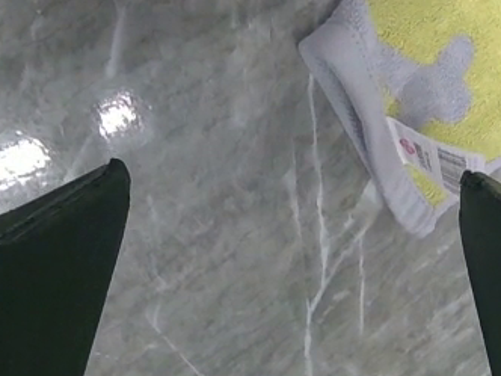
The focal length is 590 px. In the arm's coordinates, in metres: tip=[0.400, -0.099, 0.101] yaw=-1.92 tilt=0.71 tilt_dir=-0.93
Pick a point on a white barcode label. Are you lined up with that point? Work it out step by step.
White barcode label: at (439, 160)
Going straight down, the gripper lands at: (203, 94)
Offset right in the picture ~ 0.102 m
Offset up in the picture ~ -0.038 m
Picture right, in the arm's axes = (cos(yaw), sin(yaw)) = (cos(-1.92), sin(-1.92)) = (-0.342, -0.940)
Picture up, in the arm's axes = (-sin(yaw), cos(yaw)) = (0.940, -0.342)
Move = offset right * picture right + offset up * picture up = 0.102 * (-0.342, -0.940) + (-0.038) * (0.940, -0.342) = (-0.071, -0.083) m
Target = tip + move = (0.400, -0.099) + (-0.071, -0.083) = (0.329, -0.182) m
Length of the move = sqrt((-0.071)**2 + (-0.083)**2) = 0.109 m
Lined up (within 0.02 m)? 0.109 >= 0.02, so no
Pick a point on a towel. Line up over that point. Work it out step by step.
Towel: at (489, 26)
Going straight down, the gripper lands at: (203, 94)
Offset right in the picture ~ 0.129 m
Offset up in the picture ~ 0.019 m
Picture right, in the arm's axes = (cos(yaw), sin(yaw)) = (cos(-1.92), sin(-1.92)) = (-0.342, -0.940)
Picture up, in the arm's axes = (-sin(yaw), cos(yaw)) = (0.940, -0.342)
Move = offset right * picture right + offset up * picture up = 0.129 * (-0.342, -0.940) + 0.019 * (0.940, -0.342) = (-0.026, -0.128) m
Target = tip + move = (0.400, -0.099) + (-0.026, -0.128) = (0.374, -0.227) m
Length of the move = sqrt((-0.026)**2 + (-0.128)**2) = 0.131 m
Lined up before the move (within 0.02 m)? 0.131 >= 0.02, so no
